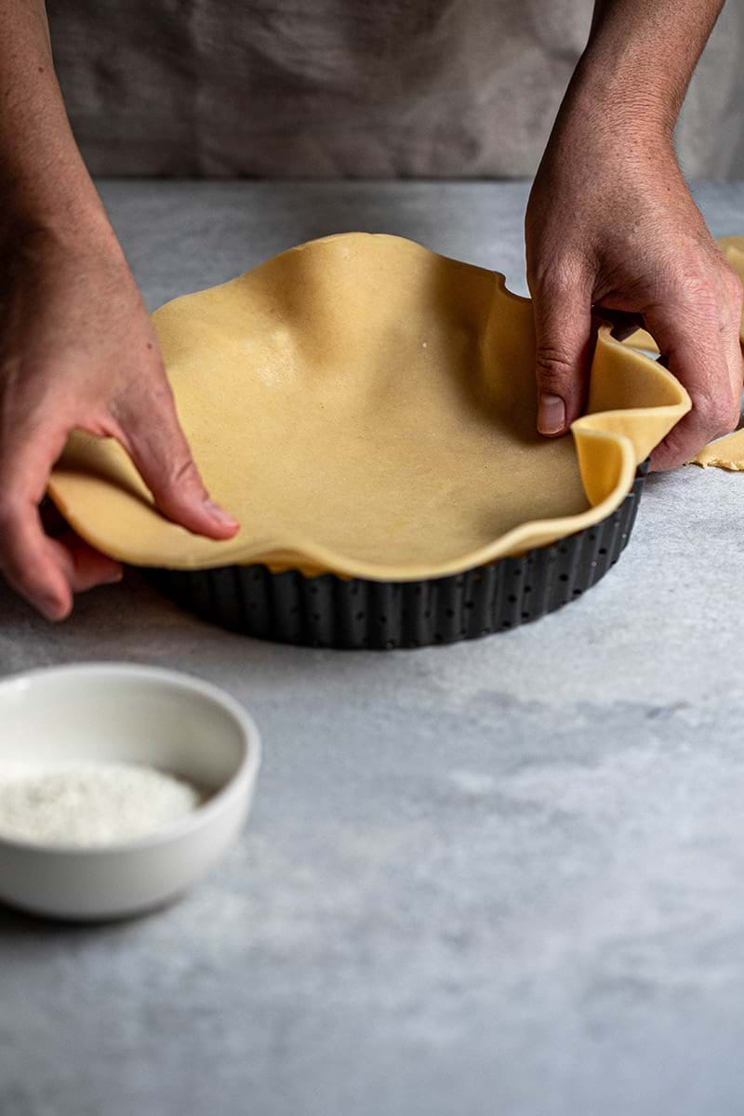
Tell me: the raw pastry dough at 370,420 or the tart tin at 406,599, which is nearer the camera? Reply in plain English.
The nearer to the camera, of the raw pastry dough at 370,420 and the tart tin at 406,599, is the tart tin.
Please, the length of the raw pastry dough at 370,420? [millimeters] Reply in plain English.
The true length of the raw pastry dough at 370,420, not its pixel size, is 291 mm.
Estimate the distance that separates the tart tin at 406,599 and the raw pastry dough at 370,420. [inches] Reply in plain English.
distance from the tart tin at 406,599 to the raw pastry dough at 370,420 is roughly 7 in
